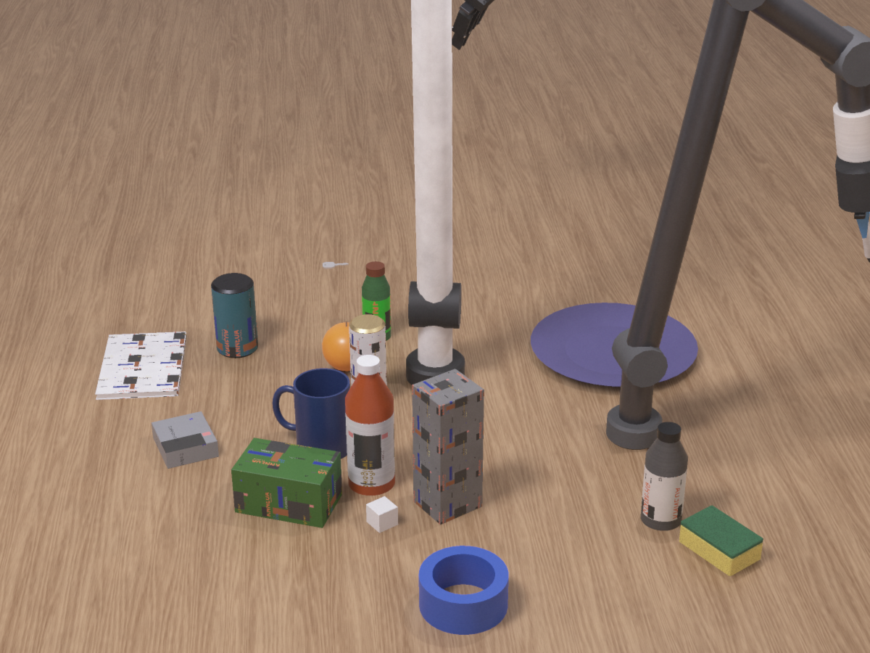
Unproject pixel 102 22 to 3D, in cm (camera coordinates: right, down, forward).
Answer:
(-87.3, -79.7, 376.5)

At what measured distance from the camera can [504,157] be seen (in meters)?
2.970

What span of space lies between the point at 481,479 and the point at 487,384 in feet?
1.044

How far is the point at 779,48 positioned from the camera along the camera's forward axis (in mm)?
3567

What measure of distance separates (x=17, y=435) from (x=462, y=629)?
76.9cm

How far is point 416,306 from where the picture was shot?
211.9 centimetres

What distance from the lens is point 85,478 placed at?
1986mm

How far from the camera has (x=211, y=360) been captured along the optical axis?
7.417 feet

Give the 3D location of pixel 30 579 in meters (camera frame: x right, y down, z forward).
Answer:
(-0.508, 0.317, 1.798)

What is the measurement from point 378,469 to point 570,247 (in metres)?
0.822

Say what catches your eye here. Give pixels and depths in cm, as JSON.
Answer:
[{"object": "box", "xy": [287, 482], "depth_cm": 186.6}]

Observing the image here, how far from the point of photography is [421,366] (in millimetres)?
2178

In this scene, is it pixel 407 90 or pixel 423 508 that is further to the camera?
pixel 407 90

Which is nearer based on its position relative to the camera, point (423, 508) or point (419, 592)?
point (419, 592)

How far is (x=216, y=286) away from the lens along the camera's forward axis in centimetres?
221.7

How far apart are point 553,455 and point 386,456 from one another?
0.255 meters

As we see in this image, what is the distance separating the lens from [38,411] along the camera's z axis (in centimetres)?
213.4

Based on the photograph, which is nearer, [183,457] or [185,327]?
[183,457]
